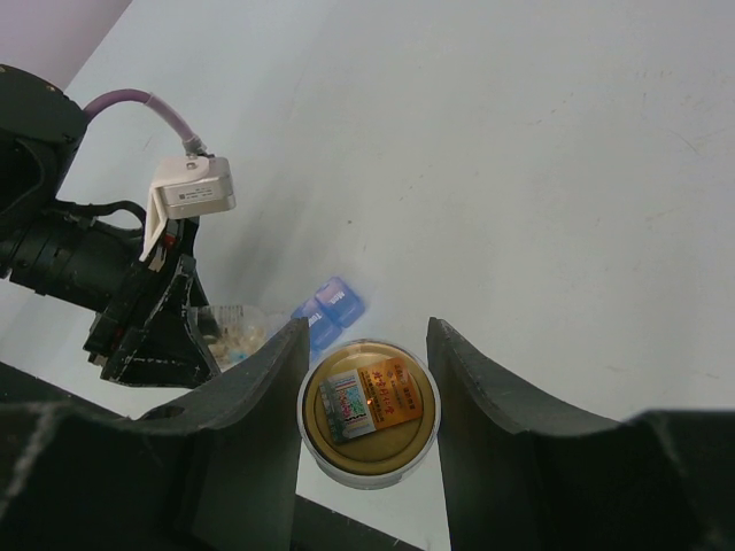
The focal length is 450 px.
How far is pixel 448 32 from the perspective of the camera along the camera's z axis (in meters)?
0.525

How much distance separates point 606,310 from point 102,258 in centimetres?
35.7

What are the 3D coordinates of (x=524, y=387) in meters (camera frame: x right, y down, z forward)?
(0.030, 0.021, 0.088)

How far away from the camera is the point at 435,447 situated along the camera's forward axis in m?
0.338

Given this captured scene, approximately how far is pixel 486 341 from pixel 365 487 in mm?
262

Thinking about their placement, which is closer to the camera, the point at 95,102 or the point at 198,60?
the point at 95,102

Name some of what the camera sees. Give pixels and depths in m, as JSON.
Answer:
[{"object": "pill box", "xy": [331, 310], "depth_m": 0.386}, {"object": "bottle", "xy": [239, 331], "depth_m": 0.339}]

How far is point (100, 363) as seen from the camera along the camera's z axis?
0.943 ft

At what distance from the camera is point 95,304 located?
0.918 ft

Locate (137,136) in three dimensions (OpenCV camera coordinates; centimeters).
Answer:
(-32.2, -19.5, 60.9)

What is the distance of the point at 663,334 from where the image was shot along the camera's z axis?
1.076ft

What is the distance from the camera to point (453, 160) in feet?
1.462

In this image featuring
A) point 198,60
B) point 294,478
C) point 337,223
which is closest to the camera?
point 294,478

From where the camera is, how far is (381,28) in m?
0.562

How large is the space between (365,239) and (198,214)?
190 millimetres

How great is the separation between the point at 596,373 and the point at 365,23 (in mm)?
500

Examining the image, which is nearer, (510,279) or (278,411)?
(278,411)

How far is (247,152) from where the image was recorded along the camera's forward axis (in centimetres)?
53.2
